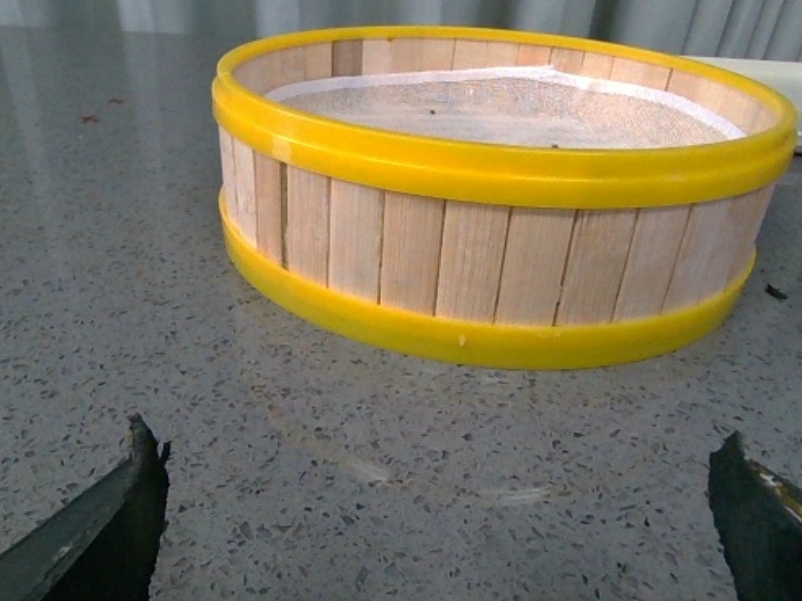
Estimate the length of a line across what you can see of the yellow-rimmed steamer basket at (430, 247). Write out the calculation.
Real size ≈ 17.9 cm
Edges: (222, 169), (758, 225)
Size in pixels = √((758 - 222)² + (225 - 169)²) = 539 px
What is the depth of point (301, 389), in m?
0.187
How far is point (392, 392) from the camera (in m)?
0.187
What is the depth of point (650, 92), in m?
0.317
